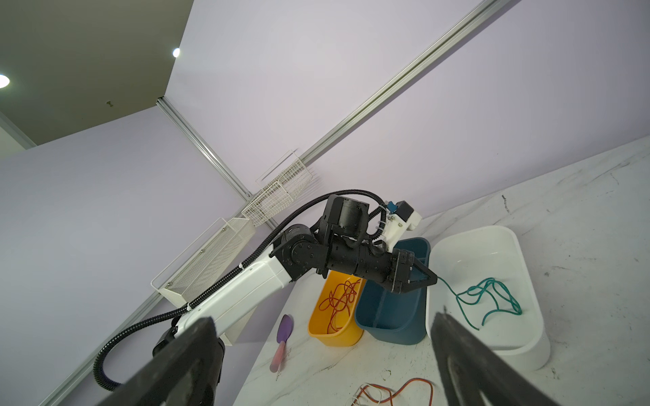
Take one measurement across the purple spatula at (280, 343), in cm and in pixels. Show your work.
True size ≈ 18.4 cm
Edges: (271, 371), (289, 316)
Size in pixels = √((289 - 271)² + (371 - 316)²) = 58 px
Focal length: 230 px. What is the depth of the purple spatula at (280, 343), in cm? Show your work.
Depth = focal length × true size / size in pixels = 230 × 18.4 / 58 = 73.0 cm
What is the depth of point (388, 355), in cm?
48.5
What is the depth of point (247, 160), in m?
0.969
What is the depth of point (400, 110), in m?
0.630
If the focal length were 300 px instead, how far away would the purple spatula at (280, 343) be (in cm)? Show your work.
Depth = focal length × true size / size in pixels = 300 × 18.4 / 58 = 95.2 cm
